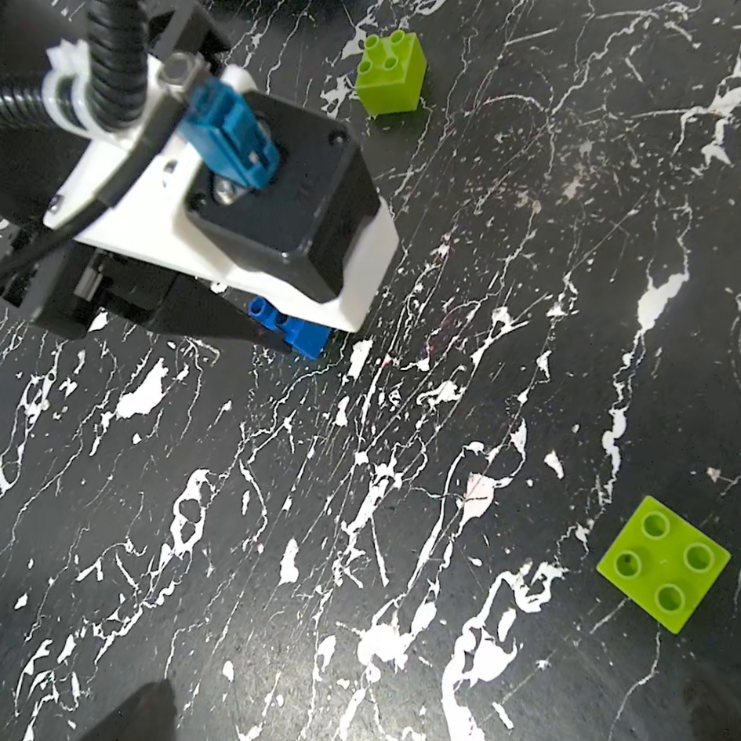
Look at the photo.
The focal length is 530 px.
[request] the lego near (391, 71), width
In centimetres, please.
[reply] Around 3.8 cm, I'd say.
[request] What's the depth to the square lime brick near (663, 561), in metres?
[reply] Close to 0.183 m.
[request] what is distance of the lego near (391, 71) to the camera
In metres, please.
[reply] Roughly 0.289 m.
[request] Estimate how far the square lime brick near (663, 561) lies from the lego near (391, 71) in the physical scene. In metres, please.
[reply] It comes to 0.266 m.
